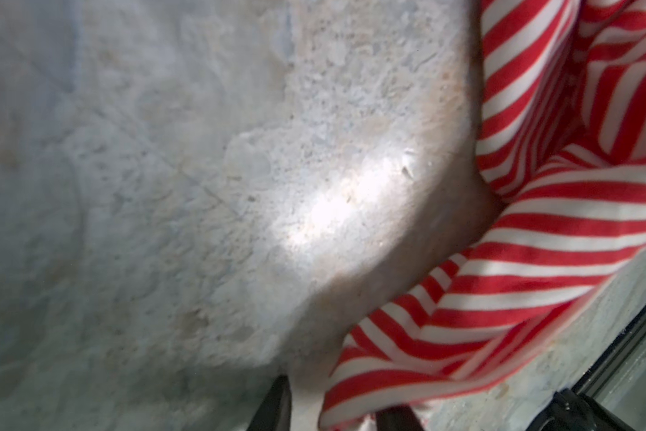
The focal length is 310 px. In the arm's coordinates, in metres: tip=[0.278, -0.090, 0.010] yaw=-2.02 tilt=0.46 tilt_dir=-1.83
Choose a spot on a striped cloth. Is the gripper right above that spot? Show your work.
Striped cloth: pixel (628, 25)
Going straight down, the gripper lands at: (331, 388)
Error right in the image ≈ 0.087 m
Error up in the image ≈ 0.095 m
Image right, in the arm's axes = (cos(yaw), sin(yaw)) = (cos(-2.02), sin(-2.02)) = (-0.434, -0.901)
Image up, in the arm's axes = (-sin(yaw), cos(yaw)) = (0.901, -0.434)
Move = error right · image right + error up · image up = 0.087 · (-0.434, -0.901) + 0.095 · (0.901, -0.434) = (0.048, -0.120) m
Target = tip + move = (0.278, -0.090) + (0.048, -0.120) = (0.326, -0.210) m
Length of the move = √(0.048² + (-0.120)²) = 0.129 m
Lined up (within 0.02 m)? 0.129 ≥ 0.02, so no
